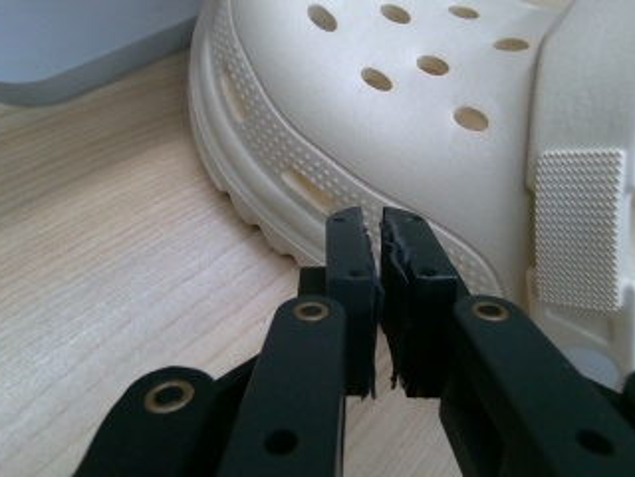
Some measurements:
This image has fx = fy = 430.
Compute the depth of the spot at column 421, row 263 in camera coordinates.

Its depth is about 0.079m.

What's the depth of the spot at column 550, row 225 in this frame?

0.097m, roughly.

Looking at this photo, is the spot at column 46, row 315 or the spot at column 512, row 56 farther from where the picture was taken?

The spot at column 46, row 315 sits farther back.

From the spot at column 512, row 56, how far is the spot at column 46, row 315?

roughly 0.153m

